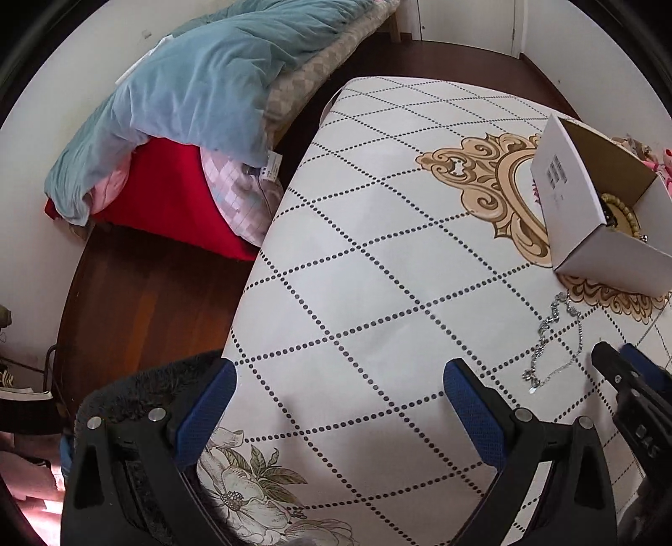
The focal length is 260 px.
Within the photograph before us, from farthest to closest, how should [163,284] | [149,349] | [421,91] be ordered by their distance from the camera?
[163,284]
[149,349]
[421,91]

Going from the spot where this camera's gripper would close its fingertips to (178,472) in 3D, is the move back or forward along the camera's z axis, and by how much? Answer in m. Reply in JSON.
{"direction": "back", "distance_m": 0.088}

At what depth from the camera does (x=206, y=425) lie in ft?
0.248

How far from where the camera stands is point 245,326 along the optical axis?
0.600 ft

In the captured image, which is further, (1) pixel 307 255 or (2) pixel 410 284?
(1) pixel 307 255

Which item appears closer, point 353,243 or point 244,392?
point 244,392

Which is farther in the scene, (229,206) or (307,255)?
(229,206)

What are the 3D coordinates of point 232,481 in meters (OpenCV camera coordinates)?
(-0.080, 0.147, 0.139)

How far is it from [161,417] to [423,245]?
184mm

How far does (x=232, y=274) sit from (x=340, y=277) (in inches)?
26.48

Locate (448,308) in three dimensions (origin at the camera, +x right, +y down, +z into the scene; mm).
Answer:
(73, 15, 160)

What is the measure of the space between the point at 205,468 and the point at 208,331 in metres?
0.642

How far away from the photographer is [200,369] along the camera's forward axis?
0.213 meters

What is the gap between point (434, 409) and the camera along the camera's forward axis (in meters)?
0.138

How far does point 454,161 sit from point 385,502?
28.0 centimetres

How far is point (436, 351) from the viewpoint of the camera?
151 mm

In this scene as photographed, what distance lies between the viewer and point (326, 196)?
213mm

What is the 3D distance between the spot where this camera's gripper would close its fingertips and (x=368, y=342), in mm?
38

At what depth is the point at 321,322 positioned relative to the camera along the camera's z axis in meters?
0.173

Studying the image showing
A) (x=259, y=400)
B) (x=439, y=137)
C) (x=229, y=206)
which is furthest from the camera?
(x=229, y=206)

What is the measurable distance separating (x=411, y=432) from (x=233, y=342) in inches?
5.52

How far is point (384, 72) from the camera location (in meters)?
1.087

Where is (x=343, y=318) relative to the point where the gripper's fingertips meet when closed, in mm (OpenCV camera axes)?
(4, -13, 41)

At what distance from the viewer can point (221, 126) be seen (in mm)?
241

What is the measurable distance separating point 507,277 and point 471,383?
0.109m

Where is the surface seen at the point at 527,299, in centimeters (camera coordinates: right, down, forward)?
(13.6, 1.0, 14.8)

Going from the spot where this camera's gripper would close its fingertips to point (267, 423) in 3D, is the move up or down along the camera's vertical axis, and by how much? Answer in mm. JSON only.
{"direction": "down", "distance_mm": 60}
